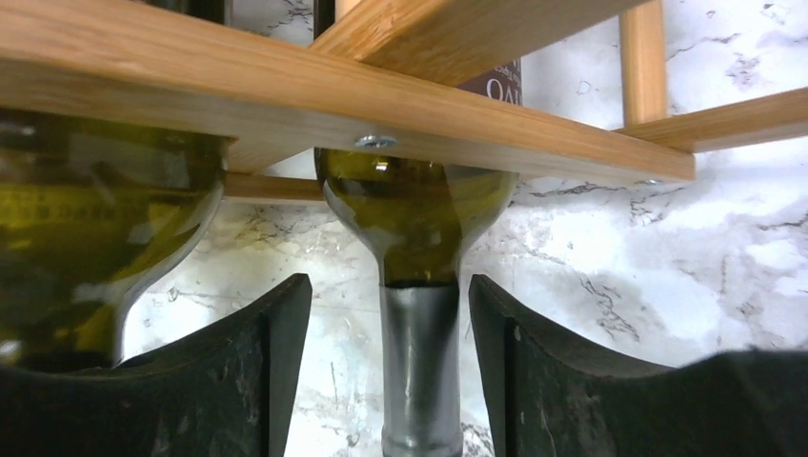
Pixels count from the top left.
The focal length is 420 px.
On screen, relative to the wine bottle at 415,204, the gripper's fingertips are lower.
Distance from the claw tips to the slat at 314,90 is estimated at 10.2 cm.
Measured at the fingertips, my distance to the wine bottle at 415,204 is 4.1 cm.
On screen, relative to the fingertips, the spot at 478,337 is lower.
